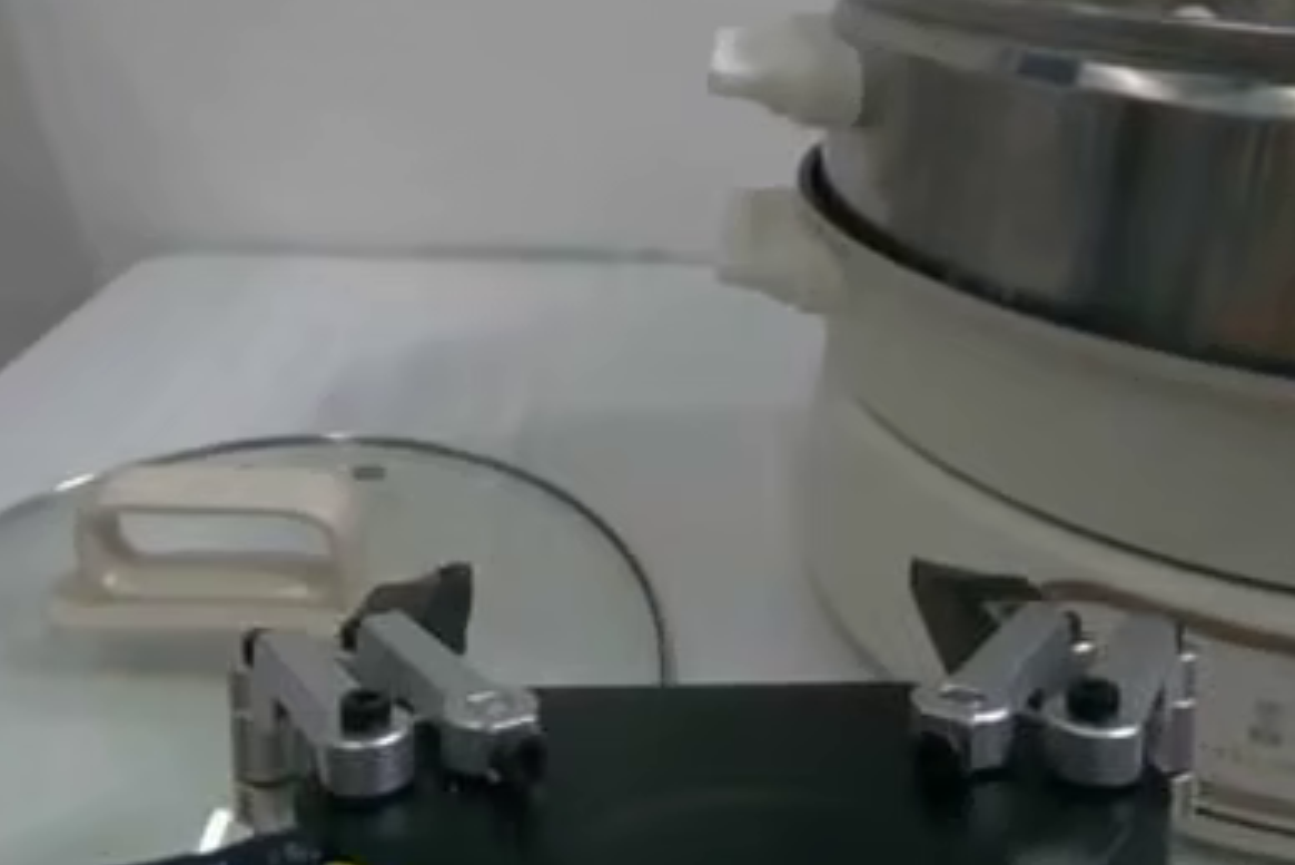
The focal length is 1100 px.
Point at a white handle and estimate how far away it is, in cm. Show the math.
Pixel: (779, 65)
Edge pixels: (712, 71), (859, 71)
Apparent size = 859 - 712 = 147 px
Physical size ≈ 4.3 cm
Depth = focal length * physical size / apparent size = 1100 * 4.3 / 147 = 32.2 cm
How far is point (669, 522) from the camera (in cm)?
45.0
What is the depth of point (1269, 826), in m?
0.279
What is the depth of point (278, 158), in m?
0.713
